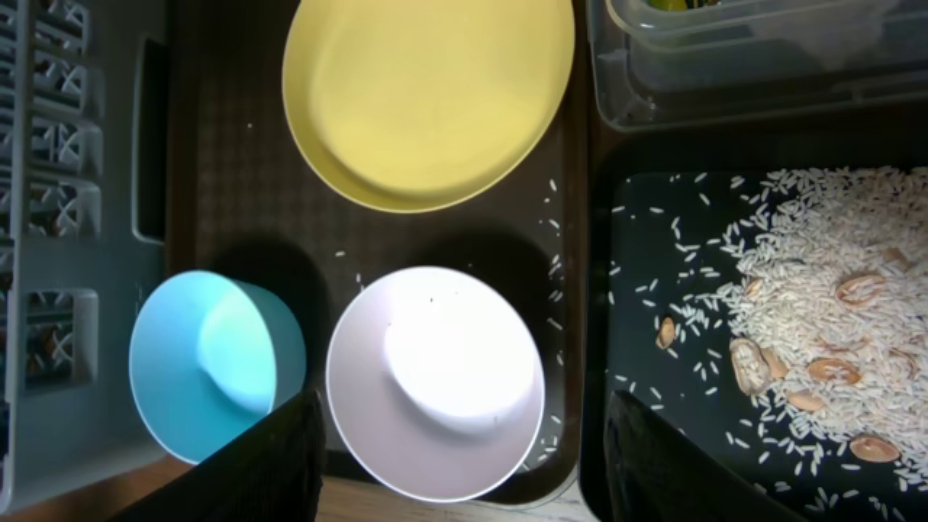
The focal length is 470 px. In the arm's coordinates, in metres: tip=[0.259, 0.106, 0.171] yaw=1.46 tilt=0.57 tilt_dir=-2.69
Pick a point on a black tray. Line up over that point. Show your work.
Black tray: pixel (877, 138)
Where the gripper would land: (564, 336)
Offset right in the image ≈ 0.145 m
Offset up in the image ≈ 0.099 m
Image right, in the arm's axes = (cos(yaw), sin(yaw)) = (cos(1.46), sin(1.46)) = (0.111, 0.994)
Image up, in the arm's axes = (-sin(yaw), cos(yaw)) = (-0.994, 0.111)
Move = offset right · image right + offset up · image up = 0.145 · (0.111, 0.994) + 0.099 · (-0.994, 0.111) = (-0.082, 0.155) m
Target = tip + move = (0.259, 0.106) + (-0.082, 0.155) = (0.177, 0.261) m
Length of the move = √((-0.082)² + 0.155²) = 0.175 m
Lined up before moving (within 0.02 m)? 0.175 ≥ 0.02, so no
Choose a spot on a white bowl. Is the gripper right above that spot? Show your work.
White bowl: pixel (432, 367)
Where the gripper would land: (564, 336)
Offset right in the image ≈ -0.077 m
Offset up in the image ≈ -0.022 m
Image right, in the arm's axes = (cos(yaw), sin(yaw)) = (cos(1.46), sin(1.46)) = (0.111, 0.994)
Image up, in the arm's axes = (-sin(yaw), cos(yaw)) = (-0.994, 0.111)
Move = offset right · image right + offset up · image up = -0.077 · (0.111, 0.994) + (-0.022) · (-0.994, 0.111) = (0.013, -0.079) m
Target = tip + move = (0.259, 0.106) + (0.013, -0.079) = (0.272, 0.027) m
Length of the move = √(0.013² + (-0.079)²) = 0.080 m
Lined up (within 0.02 m)? 0.080 ≥ 0.02, so no
